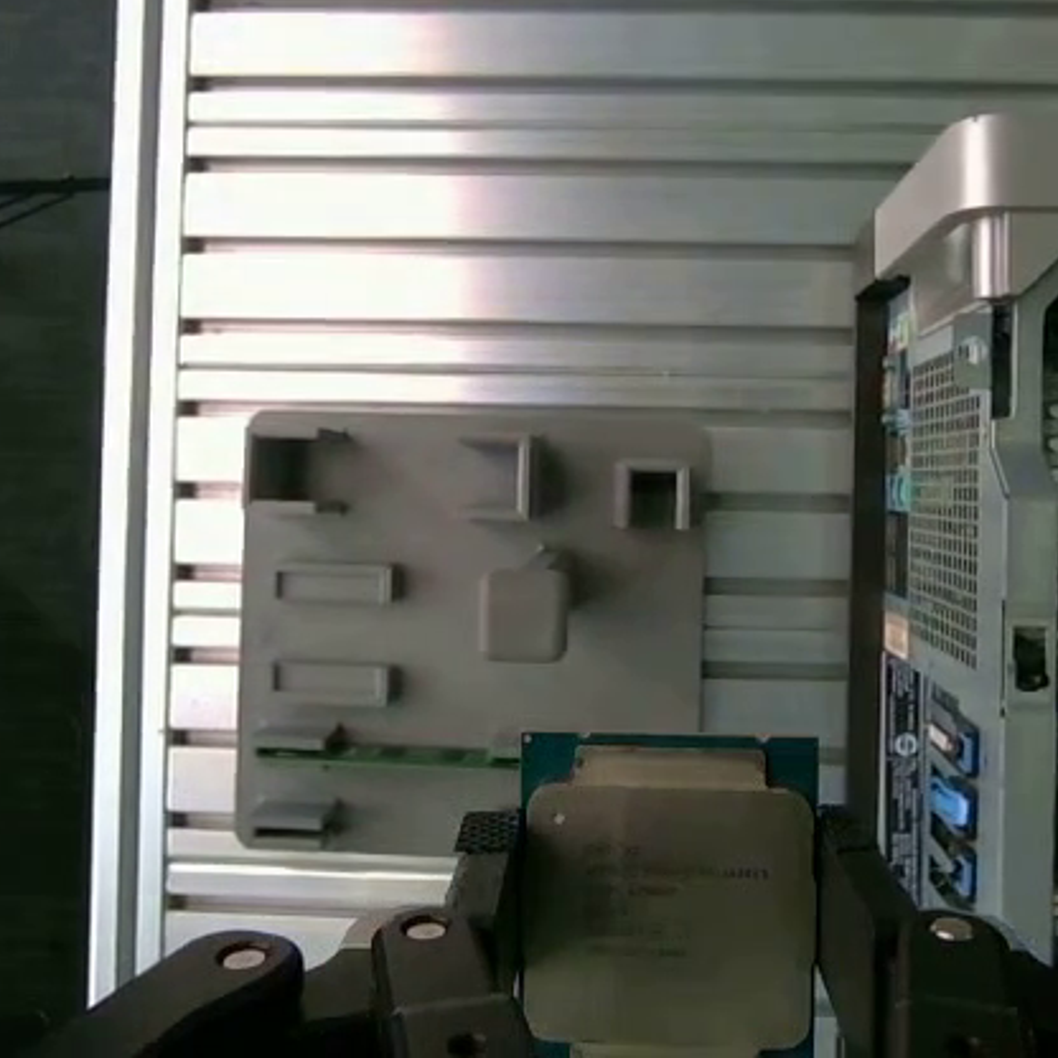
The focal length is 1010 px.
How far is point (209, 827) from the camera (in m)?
0.485
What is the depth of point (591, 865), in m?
0.149
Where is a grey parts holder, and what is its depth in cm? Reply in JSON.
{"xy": [489, 611], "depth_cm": 33.7}
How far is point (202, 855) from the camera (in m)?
0.485
